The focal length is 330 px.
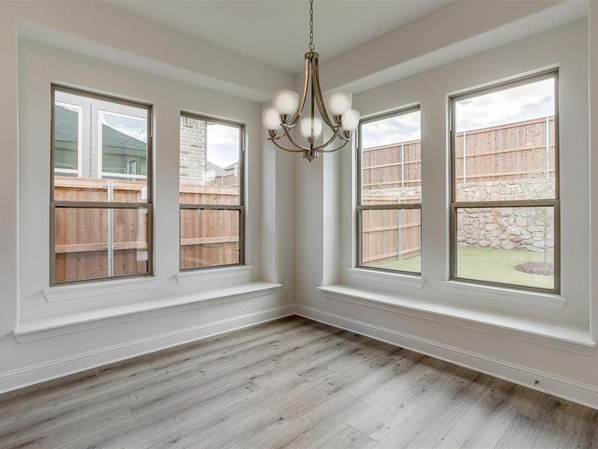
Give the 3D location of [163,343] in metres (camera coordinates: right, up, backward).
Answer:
(-1.35, -1.18, -3.33)

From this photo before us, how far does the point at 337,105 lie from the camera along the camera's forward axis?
2.12 m

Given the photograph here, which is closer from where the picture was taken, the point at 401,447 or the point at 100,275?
the point at 401,447

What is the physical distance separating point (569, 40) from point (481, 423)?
2884 millimetres

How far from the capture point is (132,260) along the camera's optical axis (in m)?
3.46

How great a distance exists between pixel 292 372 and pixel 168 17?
3.35m

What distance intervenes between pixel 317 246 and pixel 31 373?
2.90m

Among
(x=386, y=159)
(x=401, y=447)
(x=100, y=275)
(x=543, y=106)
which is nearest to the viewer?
(x=401, y=447)

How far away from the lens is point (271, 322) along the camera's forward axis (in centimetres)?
409

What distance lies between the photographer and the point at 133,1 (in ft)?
9.35

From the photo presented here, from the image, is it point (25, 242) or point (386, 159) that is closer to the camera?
point (25, 242)

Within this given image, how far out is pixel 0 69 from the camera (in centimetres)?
249

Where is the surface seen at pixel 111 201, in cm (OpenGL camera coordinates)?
(-184, 22, -331)

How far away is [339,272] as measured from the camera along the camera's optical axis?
426 centimetres

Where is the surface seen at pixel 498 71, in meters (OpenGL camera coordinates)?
(1.77, 1.35, -2.90)

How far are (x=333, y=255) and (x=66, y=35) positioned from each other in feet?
11.0

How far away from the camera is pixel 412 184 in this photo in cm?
361

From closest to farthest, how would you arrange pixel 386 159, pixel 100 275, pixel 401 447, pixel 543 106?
1. pixel 401 447
2. pixel 543 106
3. pixel 100 275
4. pixel 386 159

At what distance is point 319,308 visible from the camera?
4.14m

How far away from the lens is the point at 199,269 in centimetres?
392

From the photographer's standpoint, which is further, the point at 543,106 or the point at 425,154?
the point at 425,154

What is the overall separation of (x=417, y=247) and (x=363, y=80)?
74.8 inches

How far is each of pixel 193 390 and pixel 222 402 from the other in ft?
1.01
